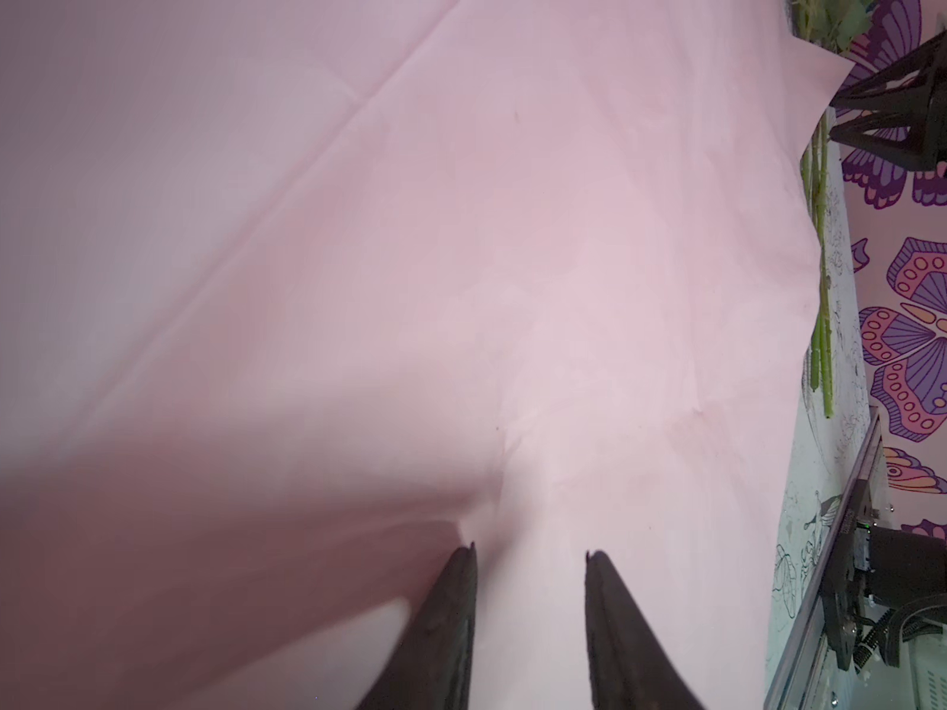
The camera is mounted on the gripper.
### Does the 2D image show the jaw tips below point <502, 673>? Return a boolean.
false

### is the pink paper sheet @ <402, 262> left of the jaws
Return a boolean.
true

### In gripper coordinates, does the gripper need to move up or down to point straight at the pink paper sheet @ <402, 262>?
up

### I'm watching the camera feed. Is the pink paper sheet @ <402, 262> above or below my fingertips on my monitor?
above

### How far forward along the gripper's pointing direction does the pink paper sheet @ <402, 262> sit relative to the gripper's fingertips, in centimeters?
2.0

